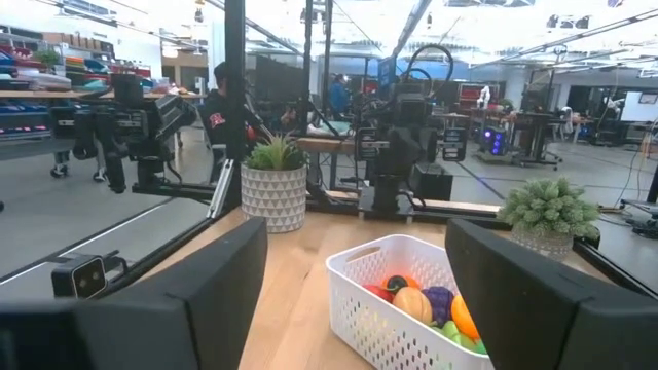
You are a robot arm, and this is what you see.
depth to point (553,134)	16.8 feet
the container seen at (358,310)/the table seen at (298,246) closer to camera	the container
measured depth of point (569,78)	17.0 feet
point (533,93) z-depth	16.9 feet
